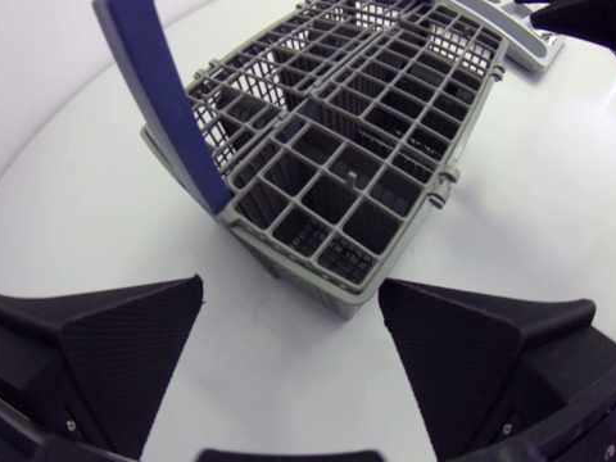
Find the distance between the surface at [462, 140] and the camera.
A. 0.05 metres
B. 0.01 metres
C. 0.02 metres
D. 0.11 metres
D
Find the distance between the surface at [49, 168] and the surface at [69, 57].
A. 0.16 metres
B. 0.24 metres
B
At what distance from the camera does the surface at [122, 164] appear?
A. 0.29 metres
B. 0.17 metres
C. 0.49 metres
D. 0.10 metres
A
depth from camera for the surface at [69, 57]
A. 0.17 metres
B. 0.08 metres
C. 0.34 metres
C
